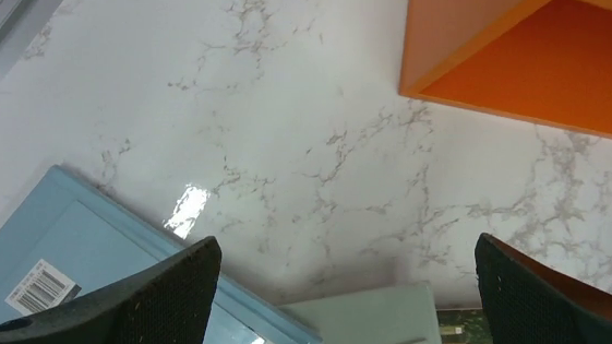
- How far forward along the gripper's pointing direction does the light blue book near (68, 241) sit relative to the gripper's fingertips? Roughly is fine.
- The light blue book near (68, 241) is 7 cm ahead.
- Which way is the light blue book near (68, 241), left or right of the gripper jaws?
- My answer: left.
